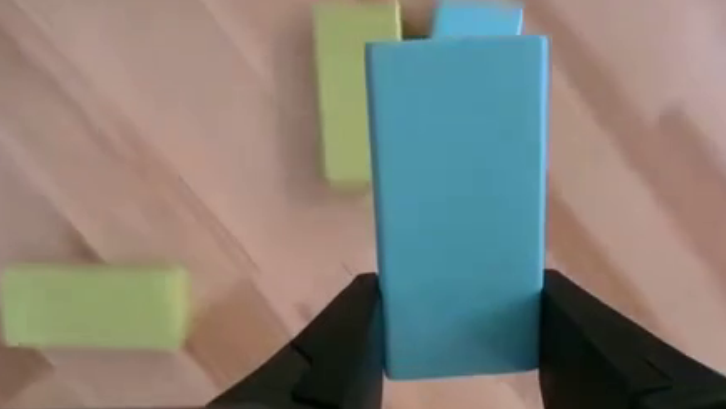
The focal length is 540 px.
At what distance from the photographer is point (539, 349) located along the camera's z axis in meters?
0.090

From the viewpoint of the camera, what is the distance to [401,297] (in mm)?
94

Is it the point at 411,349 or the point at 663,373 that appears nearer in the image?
the point at 663,373

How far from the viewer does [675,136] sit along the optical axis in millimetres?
195

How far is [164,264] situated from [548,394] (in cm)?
16.4

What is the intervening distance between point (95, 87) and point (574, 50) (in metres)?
0.176

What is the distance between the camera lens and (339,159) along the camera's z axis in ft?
0.616

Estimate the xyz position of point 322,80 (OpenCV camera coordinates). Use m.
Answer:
(-0.013, -0.042, 0.185)

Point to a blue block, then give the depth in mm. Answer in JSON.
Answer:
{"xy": [461, 202], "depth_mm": 89}

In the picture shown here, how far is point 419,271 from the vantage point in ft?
0.302

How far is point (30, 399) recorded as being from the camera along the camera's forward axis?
0.222m

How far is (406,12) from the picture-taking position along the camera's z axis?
0.638 feet

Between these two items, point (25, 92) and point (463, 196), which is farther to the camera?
point (25, 92)

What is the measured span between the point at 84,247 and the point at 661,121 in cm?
22.3

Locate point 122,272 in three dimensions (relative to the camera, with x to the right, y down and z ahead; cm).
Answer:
(-8.5, 2.4, 19.9)

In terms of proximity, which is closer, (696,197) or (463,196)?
(463,196)

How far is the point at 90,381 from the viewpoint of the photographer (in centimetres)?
22.0
